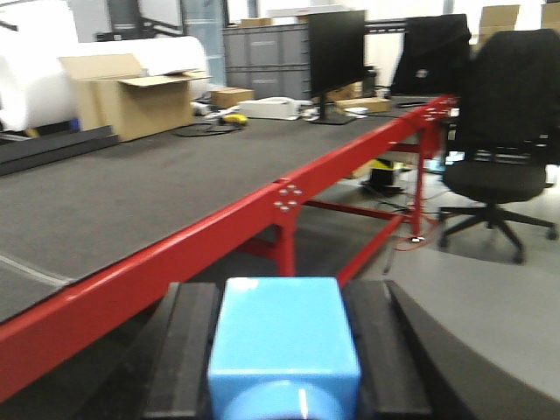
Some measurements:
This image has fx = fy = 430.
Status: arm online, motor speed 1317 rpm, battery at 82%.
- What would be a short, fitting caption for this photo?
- Gripper view of a red-framed workbench
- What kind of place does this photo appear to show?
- It looks like a workshop or packing area with a long, dark-topped workbench.
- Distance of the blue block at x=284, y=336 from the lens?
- 0.09 metres.
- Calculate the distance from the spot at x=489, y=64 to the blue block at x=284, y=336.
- 2.52 metres.
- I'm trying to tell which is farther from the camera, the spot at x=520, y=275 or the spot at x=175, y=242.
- The spot at x=520, y=275.
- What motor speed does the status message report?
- The reported motor speed is 1317 rpm.
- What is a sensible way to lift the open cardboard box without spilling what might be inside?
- Support it from underneath with the opening kept facing up.
